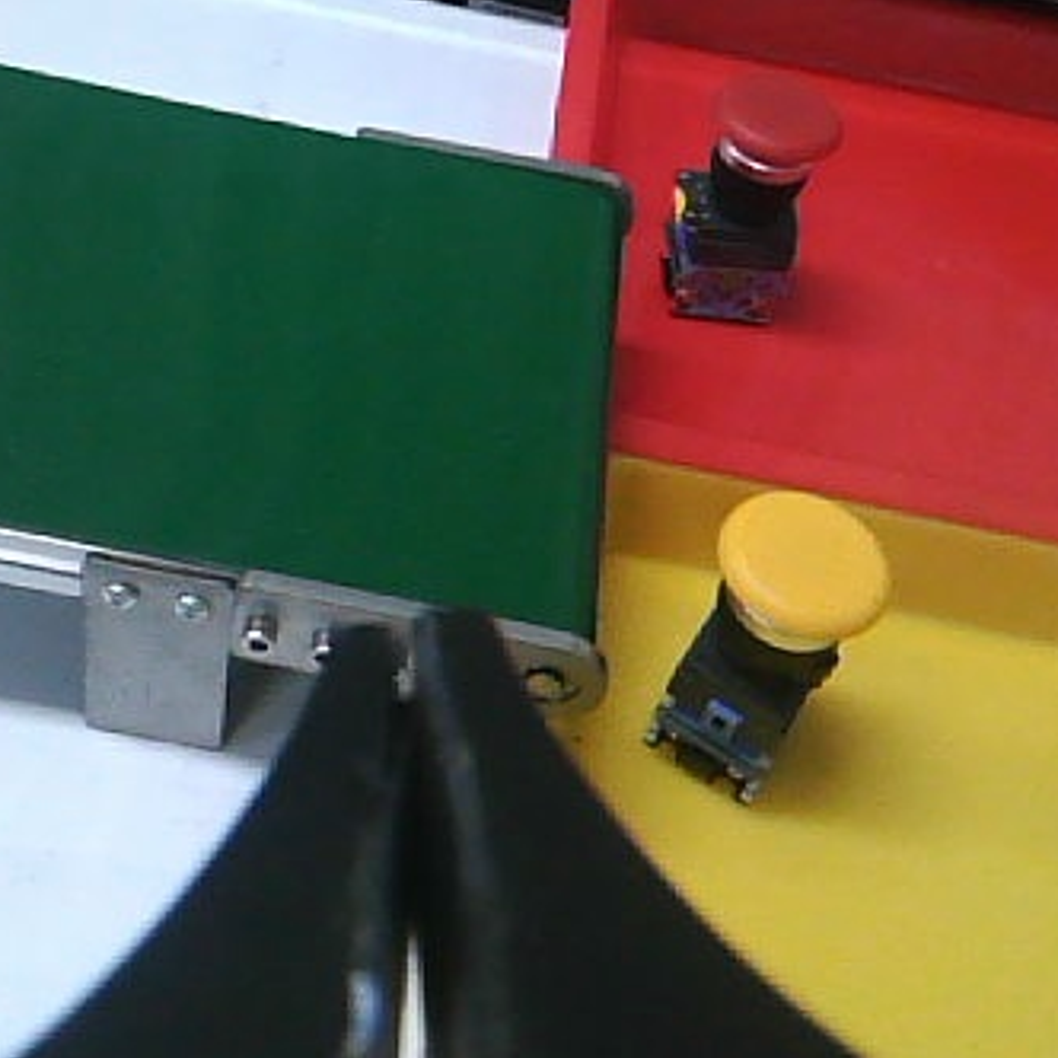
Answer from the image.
the red cap seen at column 775, row 125 breadth (inches): 1.4
distance the red cap seen at column 775, row 125 to the yellow cap seen at column 804, row 565 (inches): 6.1
which farther the yellow cap seen at column 804, row 565 or the red cap seen at column 775, row 125: red cap
